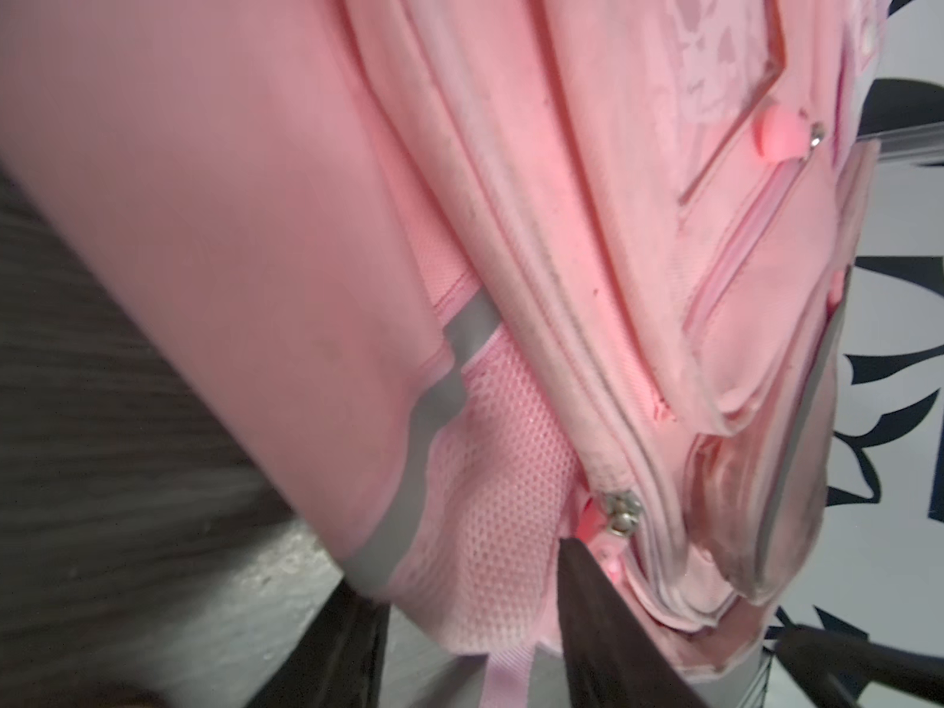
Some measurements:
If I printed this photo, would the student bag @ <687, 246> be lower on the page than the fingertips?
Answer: No.
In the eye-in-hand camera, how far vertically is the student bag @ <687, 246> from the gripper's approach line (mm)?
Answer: 63 millimetres up relative to the gripper axis.
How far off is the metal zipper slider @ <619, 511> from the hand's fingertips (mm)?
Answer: Roughly 54 millimetres.
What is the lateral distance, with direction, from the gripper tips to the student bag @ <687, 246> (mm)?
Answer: Approximately 56 millimetres right.
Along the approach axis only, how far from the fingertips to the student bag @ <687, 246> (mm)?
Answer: I'd say 36 millimetres.
